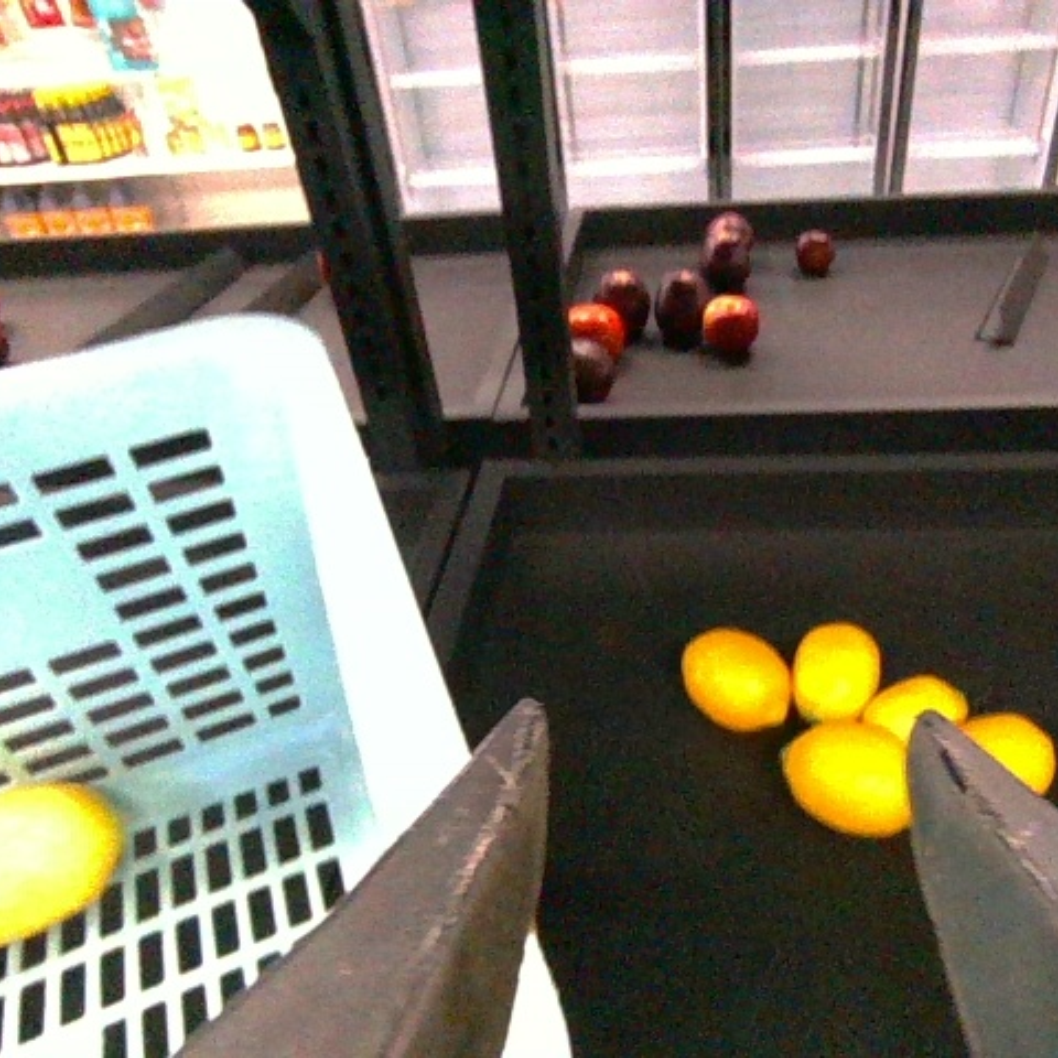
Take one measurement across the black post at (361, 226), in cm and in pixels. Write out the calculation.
Physical span ≈ 7.2 cm
Edge pixels: (317, 238), (398, 217)
Span in the image = sqrt((398 - 317)^2 + (238 - 217)^2) = 84 px
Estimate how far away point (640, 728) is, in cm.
64.7
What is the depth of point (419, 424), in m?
0.853
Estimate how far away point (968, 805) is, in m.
0.082
